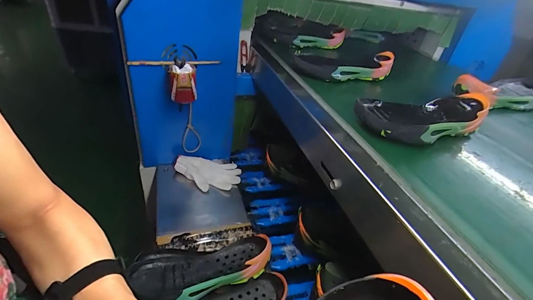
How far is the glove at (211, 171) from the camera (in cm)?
85.8
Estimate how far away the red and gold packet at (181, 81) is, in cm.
71.0
